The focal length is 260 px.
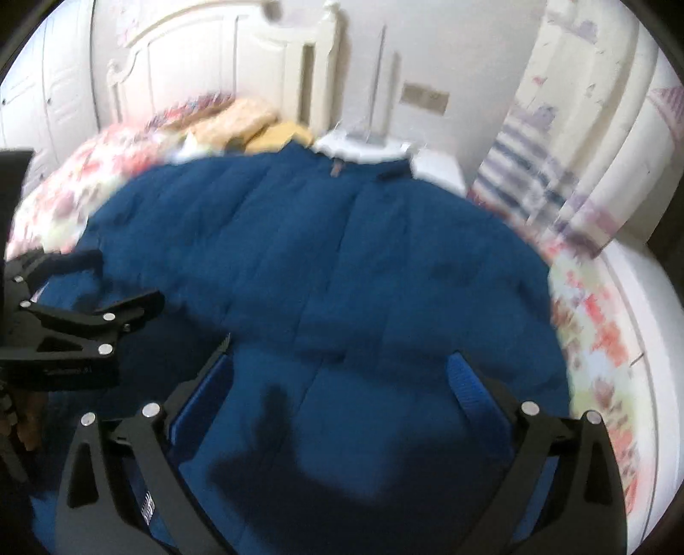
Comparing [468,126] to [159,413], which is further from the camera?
[468,126]

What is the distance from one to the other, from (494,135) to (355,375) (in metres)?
1.061

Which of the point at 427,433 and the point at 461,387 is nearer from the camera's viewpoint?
the point at 461,387

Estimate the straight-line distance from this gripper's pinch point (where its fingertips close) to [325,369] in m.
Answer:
0.031

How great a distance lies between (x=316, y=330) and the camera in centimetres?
15.0

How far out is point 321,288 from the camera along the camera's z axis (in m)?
0.161

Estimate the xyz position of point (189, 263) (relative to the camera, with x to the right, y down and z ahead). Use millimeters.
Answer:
(-110, -13, 168)

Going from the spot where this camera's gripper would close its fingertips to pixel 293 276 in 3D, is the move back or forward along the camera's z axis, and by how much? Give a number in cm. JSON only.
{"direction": "forward", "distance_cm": 3.4}

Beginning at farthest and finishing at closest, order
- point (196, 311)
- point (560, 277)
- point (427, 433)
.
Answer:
point (560, 277) → point (196, 311) → point (427, 433)

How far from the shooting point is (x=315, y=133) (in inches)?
36.41

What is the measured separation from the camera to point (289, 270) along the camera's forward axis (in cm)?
16.5

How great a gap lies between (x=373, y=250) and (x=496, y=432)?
13.8cm

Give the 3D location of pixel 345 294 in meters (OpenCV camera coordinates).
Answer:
(0.003, 0.008, 0.160)

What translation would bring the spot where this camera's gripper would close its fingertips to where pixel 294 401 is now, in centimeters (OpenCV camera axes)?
(-2.8, 3.3, 1.0)

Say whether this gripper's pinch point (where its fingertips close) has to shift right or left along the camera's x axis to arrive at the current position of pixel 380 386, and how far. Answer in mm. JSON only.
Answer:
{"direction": "right", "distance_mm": 23}

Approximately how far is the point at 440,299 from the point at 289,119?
1.069m

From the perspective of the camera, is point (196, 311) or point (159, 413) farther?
point (196, 311)

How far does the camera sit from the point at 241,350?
0.504 feet

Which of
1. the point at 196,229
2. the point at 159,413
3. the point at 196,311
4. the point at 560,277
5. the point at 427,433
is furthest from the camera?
the point at 560,277

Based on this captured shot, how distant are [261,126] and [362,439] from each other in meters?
1.029

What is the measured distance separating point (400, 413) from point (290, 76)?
44.00 inches

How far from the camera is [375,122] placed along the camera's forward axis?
2.956 feet

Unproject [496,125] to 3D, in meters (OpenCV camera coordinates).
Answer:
(0.594, -0.600, 0.747)

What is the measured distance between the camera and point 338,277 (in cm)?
16.7

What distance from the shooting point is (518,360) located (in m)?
0.139

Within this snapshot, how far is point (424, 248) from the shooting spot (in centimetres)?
18.3

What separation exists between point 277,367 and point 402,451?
0.292 feet
